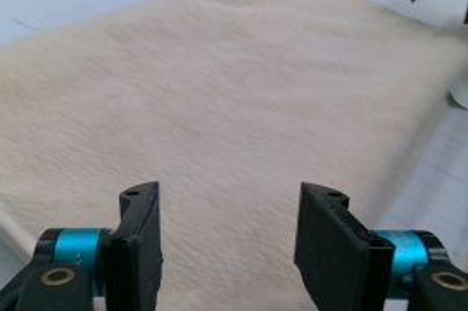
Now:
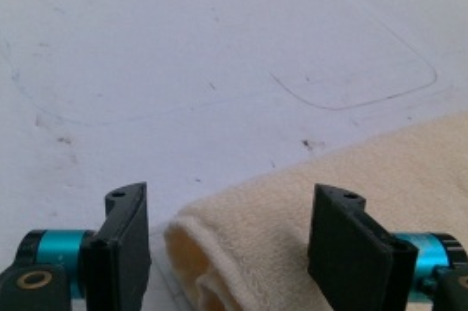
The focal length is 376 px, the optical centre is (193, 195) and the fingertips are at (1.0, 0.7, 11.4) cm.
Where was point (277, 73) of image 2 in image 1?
[18, 16]
